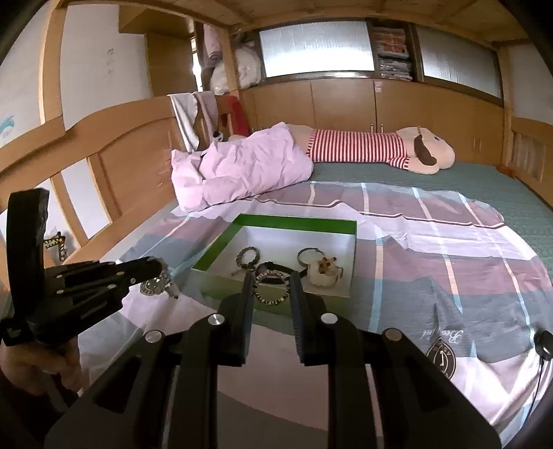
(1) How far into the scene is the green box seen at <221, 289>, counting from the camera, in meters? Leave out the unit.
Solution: 0.351
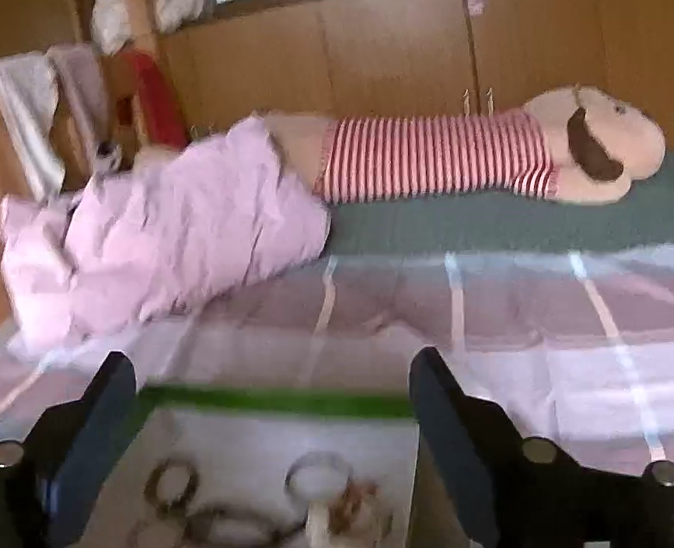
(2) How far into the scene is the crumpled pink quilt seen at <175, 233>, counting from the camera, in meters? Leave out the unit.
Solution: 0.702
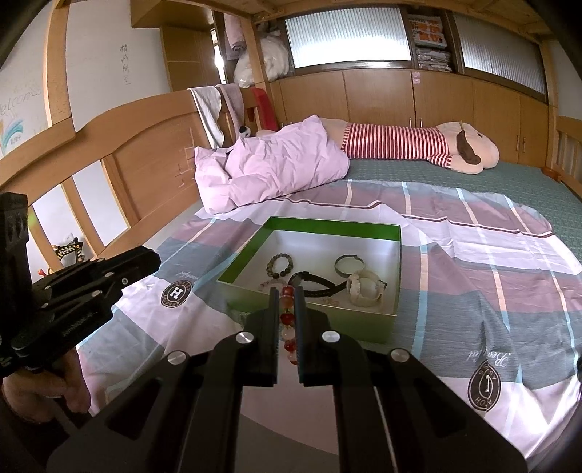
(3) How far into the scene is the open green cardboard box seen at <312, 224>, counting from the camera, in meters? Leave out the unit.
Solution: 0.452
